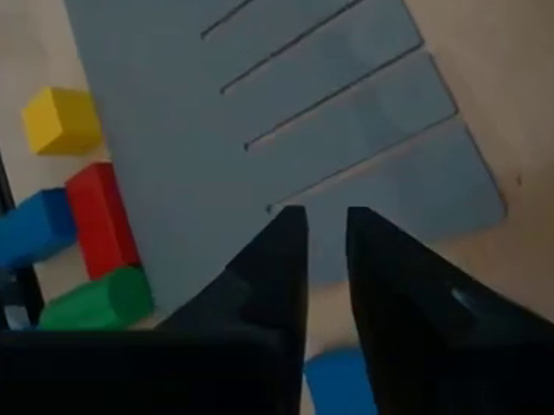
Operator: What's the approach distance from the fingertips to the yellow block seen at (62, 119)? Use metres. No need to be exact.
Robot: 0.16 m
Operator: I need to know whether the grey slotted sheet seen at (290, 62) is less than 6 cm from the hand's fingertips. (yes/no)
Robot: No
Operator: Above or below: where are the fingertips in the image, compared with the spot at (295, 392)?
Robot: Above
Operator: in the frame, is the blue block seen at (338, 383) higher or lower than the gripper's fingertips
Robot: Lower
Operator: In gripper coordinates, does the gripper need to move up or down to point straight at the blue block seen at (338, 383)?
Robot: Down
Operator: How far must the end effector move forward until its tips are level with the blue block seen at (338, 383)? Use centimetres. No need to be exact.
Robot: 6 cm
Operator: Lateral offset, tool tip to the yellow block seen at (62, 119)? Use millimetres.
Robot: Left 130 mm
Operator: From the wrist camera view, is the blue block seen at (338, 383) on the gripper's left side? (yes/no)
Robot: No
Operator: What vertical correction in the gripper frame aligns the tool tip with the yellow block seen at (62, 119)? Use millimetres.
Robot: Down 30 mm
